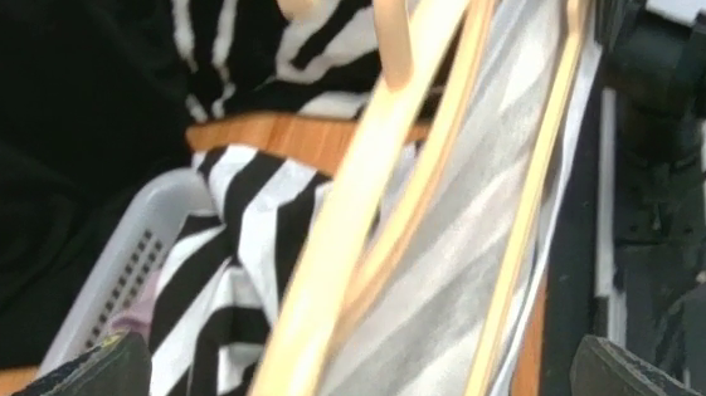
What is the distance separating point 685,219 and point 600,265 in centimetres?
7.6

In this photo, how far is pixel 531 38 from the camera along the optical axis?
268 mm

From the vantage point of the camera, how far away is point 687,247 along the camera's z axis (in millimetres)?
616

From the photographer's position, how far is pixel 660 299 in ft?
1.955

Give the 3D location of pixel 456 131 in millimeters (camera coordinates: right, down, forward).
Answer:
(25, -16, 197)

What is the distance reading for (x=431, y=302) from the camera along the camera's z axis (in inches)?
7.99

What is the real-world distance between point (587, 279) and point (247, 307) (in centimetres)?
33.5

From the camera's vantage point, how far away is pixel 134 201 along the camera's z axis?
603 mm

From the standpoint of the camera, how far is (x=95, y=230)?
66.0 centimetres

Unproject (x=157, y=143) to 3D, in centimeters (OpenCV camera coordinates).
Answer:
(-15.7, -4.2, 66.4)

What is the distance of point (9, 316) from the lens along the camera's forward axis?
64.8cm

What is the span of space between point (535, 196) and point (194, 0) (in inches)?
21.73

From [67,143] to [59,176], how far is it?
0.095ft

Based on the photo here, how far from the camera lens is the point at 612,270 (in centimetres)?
62.1

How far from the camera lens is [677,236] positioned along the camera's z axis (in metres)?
0.621

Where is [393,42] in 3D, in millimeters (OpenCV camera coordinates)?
(8, -31, 169)

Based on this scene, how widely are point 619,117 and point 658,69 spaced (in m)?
0.113

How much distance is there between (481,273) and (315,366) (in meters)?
0.078
